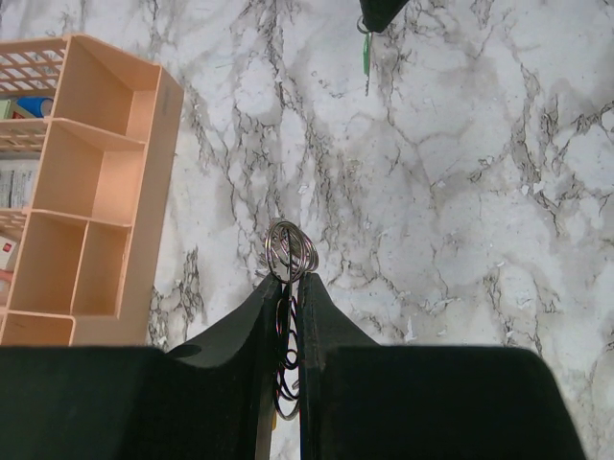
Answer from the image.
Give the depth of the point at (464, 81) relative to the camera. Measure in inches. 13.5 in
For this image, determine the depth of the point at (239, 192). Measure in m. 0.364 m
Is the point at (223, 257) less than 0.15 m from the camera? no
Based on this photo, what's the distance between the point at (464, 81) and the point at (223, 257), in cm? 27.6 cm
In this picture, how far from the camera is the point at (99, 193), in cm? 36.4 cm
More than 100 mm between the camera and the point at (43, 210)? yes
